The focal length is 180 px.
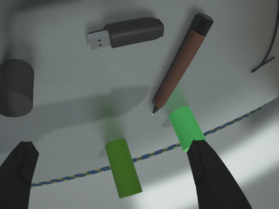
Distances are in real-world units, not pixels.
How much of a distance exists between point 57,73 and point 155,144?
27.2 centimetres

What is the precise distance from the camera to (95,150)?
267 millimetres

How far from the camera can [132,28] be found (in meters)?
0.092

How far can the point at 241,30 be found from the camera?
13.8 cm

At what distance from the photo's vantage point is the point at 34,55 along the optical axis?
9.3 cm

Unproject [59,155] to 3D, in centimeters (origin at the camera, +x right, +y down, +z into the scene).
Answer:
(-12.2, 7.9, 24.2)

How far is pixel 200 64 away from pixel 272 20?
0.336 ft

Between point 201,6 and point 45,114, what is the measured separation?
0.160 meters

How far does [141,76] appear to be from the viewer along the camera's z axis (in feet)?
0.494

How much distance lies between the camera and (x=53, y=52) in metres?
0.098

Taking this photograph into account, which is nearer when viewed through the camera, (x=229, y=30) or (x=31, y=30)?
(x=31, y=30)

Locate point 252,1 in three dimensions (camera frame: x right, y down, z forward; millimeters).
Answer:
(98, -86, 109)

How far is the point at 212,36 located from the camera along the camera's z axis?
0.134 meters

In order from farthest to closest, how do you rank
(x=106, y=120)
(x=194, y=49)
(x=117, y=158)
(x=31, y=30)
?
(x=117, y=158)
(x=106, y=120)
(x=194, y=49)
(x=31, y=30)

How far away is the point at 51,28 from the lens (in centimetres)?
8.3

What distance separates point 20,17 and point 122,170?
8.57 inches

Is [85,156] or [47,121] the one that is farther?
[85,156]
